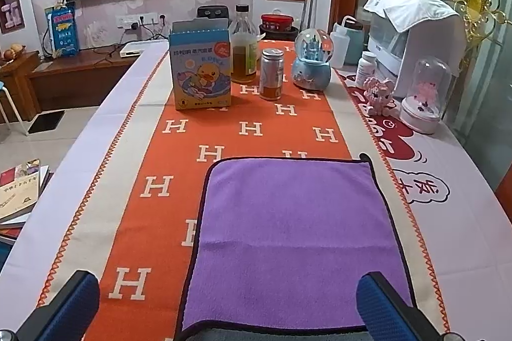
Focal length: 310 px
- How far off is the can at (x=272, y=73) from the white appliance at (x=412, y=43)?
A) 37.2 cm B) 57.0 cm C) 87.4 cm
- A)
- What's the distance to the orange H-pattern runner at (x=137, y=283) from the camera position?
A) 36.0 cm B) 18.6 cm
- A)
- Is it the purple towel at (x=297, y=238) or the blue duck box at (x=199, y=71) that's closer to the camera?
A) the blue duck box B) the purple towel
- B)
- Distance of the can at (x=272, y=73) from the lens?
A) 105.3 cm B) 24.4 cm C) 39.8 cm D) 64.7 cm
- D)
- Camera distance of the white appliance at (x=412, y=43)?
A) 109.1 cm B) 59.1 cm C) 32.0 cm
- B)
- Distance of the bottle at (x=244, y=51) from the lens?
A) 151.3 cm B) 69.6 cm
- B)
